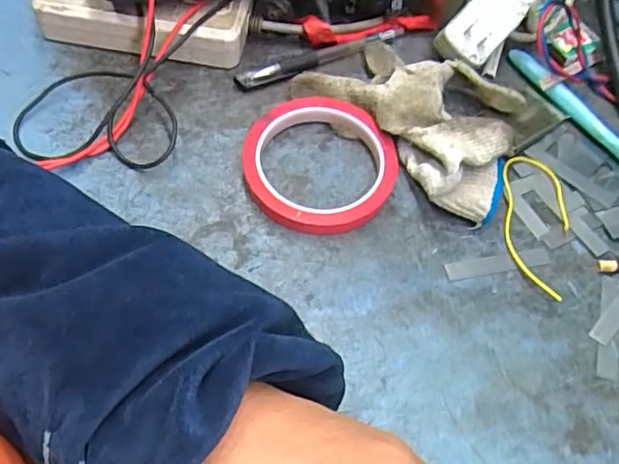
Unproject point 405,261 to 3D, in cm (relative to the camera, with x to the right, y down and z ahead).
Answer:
(5.9, 1.8, 36.2)

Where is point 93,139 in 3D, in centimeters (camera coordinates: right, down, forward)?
(-14.3, -6.1, 38.5)

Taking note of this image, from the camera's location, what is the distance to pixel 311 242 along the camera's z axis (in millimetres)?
363

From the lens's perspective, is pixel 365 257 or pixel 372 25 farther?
pixel 372 25

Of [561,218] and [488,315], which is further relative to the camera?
[561,218]

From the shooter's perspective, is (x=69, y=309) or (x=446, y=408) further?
(x=446, y=408)

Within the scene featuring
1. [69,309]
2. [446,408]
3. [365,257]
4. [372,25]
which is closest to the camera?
[69,309]

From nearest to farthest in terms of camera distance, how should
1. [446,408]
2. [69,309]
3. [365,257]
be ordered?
1. [69,309]
2. [446,408]
3. [365,257]

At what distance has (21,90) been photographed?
1.342 ft

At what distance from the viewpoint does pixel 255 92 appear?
42.2 centimetres

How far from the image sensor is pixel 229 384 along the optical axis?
20.3cm

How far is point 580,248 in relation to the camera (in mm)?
375

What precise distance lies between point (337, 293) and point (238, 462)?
0.162m

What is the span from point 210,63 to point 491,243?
23.5 centimetres

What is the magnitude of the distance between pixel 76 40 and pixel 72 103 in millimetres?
57

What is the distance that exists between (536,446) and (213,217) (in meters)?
0.223

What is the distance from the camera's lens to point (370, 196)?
36.7 centimetres

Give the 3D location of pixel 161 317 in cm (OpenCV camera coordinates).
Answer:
(-5.6, 3.2, 22.0)

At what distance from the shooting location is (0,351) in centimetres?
21.4

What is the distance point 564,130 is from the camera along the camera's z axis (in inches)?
16.73

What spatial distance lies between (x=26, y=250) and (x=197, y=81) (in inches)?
8.80

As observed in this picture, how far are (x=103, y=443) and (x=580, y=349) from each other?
0.877 feet

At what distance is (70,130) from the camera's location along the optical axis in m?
0.395
